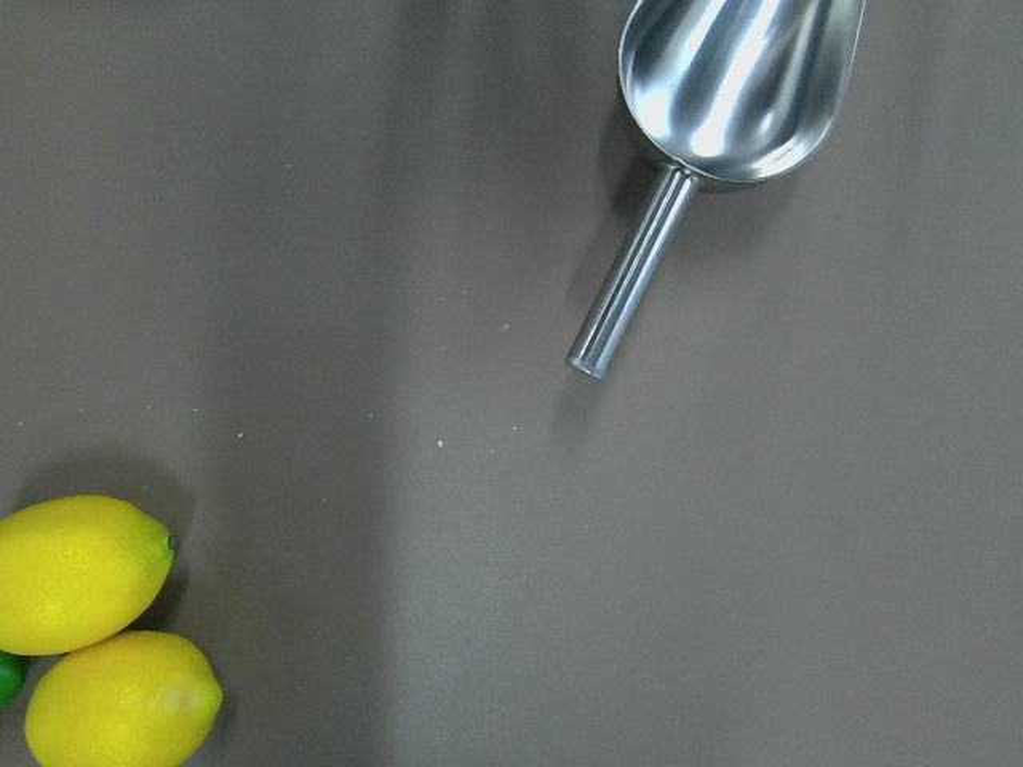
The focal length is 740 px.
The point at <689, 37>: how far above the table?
Around 28 mm
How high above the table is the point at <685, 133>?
Around 26 mm
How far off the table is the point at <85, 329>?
Around 0 mm
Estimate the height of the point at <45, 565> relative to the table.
Around 56 mm
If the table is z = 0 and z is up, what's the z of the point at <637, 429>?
Around 0 mm
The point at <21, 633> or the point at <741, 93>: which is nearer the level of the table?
The point at <741, 93>
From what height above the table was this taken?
Around 358 mm
